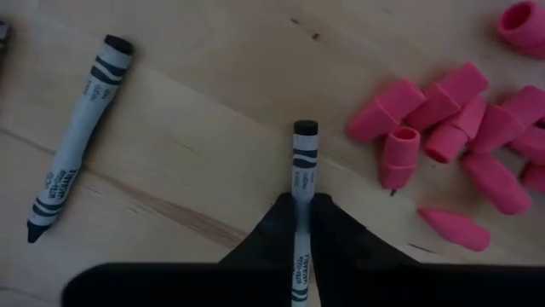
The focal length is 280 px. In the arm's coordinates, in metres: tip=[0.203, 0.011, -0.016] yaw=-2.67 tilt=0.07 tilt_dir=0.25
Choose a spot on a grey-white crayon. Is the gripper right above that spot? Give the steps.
Grey-white crayon: pixel (303, 162)
Spot straight below the gripper: (302, 201)
Error right in the picture ≈ 0.000 m
Error up in the picture ≈ 0.021 m
Picture right, in the arm's axes = (cos(yaw), sin(yaw)) = (cos(-2.67), sin(-2.67)) = (-0.891, -0.454)
Picture up, in the arm's axes = (-sin(yaw), cos(yaw)) = (0.454, -0.891)
Move = error right × picture right + error up × picture up = 0.000 × (-0.891, -0.454) + 0.021 × (0.454, -0.891) = (0.010, -0.019) m
Goal = tip + move = (0.203, 0.011) + (0.010, -0.019) = (0.213, -0.008) m
Distance to move = √(0.010² + (-0.019)²) = 0.021 m
Lined up (within 0.02 m)? 0.021 ≥ 0.02, so no
